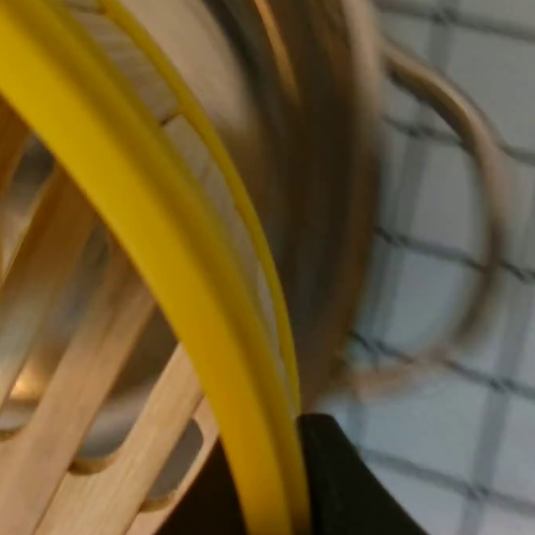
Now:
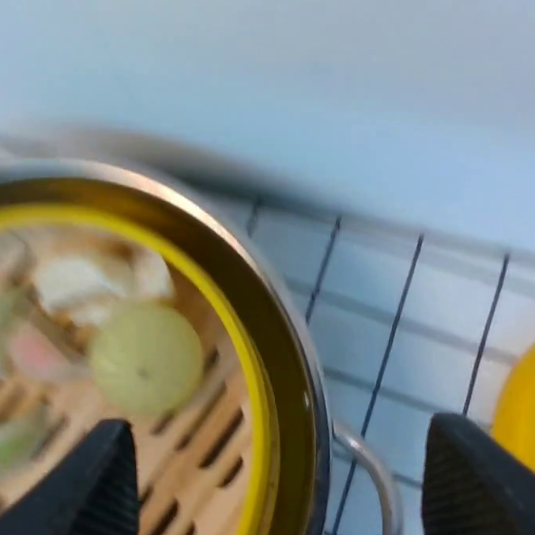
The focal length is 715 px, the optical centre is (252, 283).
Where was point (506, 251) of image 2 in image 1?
out of view
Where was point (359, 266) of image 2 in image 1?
out of view
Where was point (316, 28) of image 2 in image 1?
out of view
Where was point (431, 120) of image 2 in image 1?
out of view
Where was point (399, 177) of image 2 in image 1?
out of view
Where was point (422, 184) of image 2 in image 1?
out of view
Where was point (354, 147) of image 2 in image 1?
out of view
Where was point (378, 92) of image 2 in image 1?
out of view
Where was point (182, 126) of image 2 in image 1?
out of view
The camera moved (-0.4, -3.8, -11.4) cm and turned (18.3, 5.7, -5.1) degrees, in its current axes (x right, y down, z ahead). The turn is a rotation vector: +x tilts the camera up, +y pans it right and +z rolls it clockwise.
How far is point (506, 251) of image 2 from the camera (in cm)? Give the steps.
In image 1: out of view, so can't triangulate
Depth by eye ≈ 40.0 cm
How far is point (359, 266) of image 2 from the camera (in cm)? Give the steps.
In image 1: out of view, so can't triangulate
Depth by eye ≈ 40.6 cm
